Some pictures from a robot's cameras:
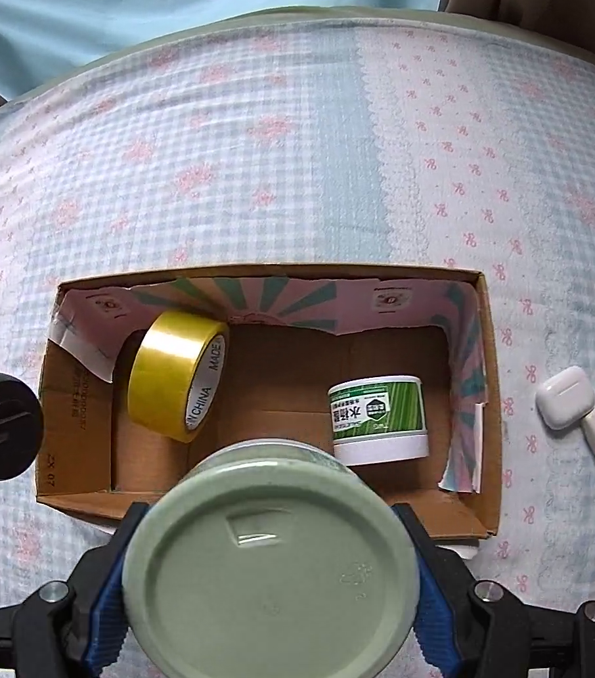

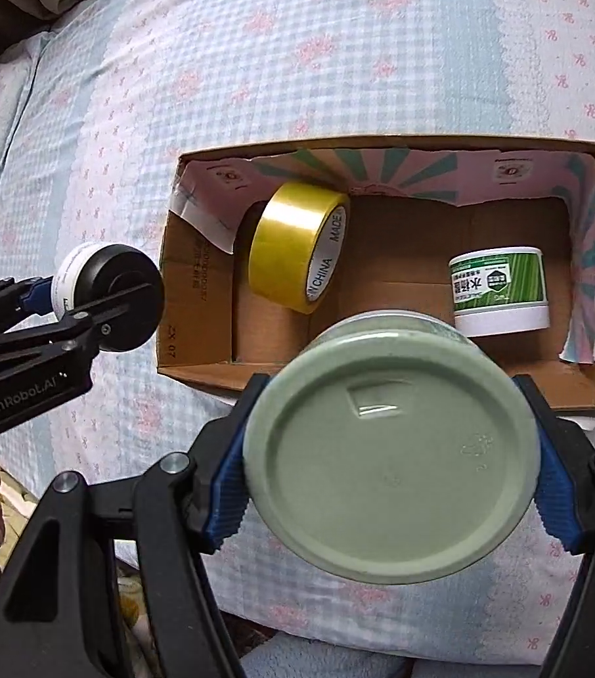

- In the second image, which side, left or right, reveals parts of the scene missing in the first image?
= left
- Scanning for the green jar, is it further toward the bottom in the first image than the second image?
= yes
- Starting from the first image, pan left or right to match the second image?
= left
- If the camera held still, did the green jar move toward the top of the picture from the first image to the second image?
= yes
